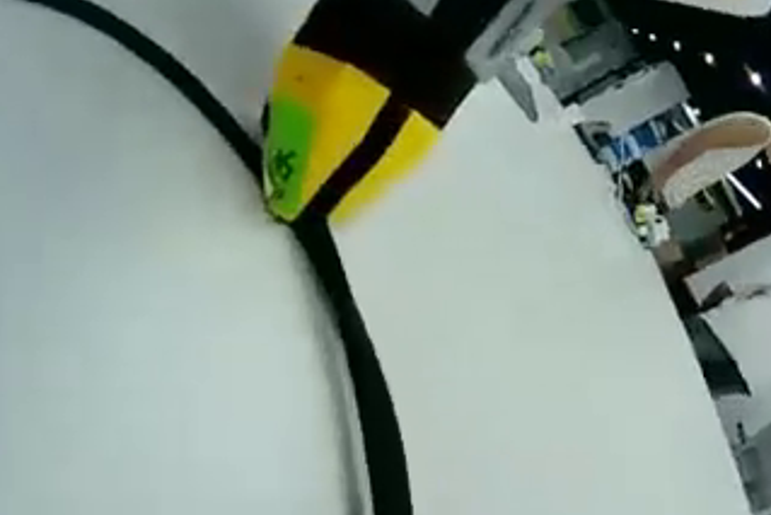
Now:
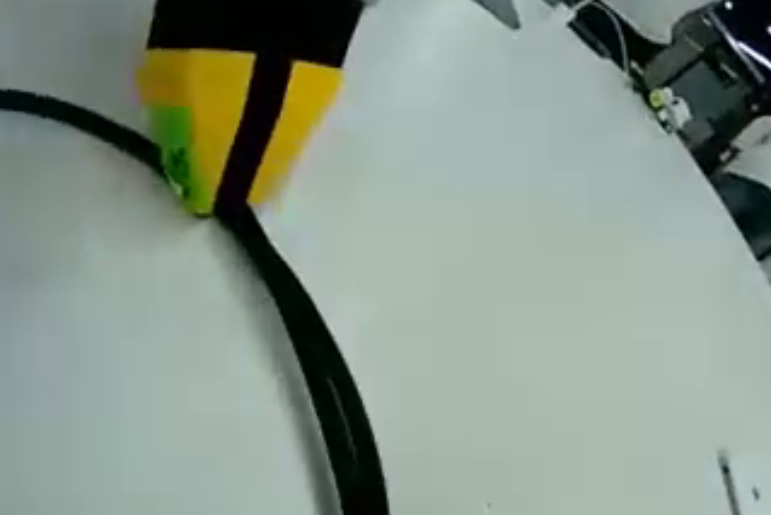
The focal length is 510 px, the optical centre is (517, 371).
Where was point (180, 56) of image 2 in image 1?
[331, 65]
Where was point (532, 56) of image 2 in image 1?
[549, 153]
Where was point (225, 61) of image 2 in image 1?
[366, 87]
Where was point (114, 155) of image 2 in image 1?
[207, 129]
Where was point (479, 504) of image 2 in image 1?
out of view
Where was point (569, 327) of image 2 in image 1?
[557, 411]
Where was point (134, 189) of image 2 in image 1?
[222, 170]
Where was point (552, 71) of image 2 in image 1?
[559, 168]
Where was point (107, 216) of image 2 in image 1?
[192, 185]
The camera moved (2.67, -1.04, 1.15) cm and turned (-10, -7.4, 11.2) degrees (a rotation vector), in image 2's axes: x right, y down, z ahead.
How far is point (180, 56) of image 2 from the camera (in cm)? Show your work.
In image 1: (331, 65)
Lens distortion: too large to triangulate
Depth by eye: about 8.0 cm
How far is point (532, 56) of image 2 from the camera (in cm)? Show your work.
In image 1: (549, 153)
Lens distortion: too large to triangulate
Depth by eye: about 54.2 cm
